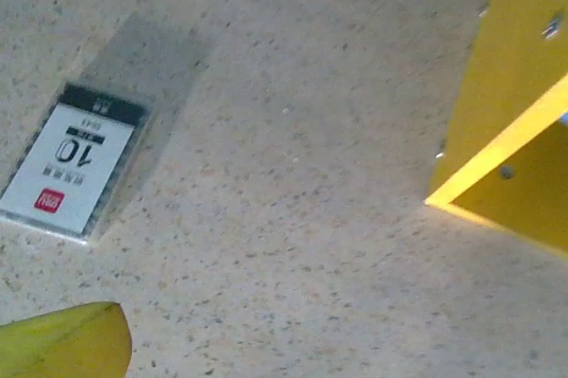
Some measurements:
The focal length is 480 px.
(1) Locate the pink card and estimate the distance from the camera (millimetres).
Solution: No pink card in this image.
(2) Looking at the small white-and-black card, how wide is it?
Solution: Around 52 mm.
